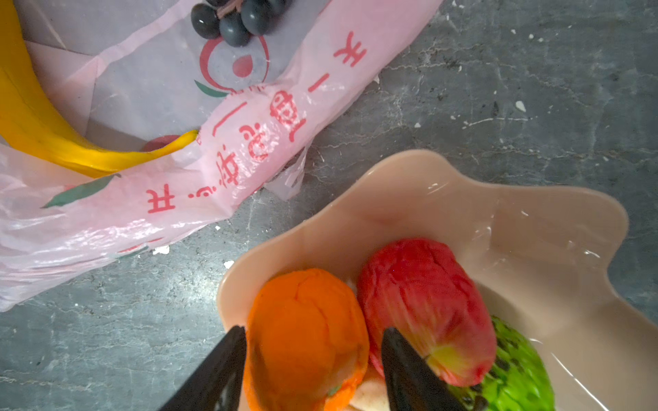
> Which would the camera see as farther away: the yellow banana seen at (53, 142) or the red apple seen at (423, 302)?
the yellow banana
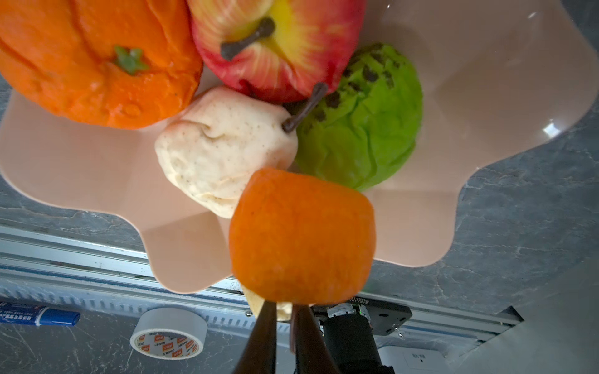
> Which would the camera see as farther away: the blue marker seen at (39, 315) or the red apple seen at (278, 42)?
the blue marker
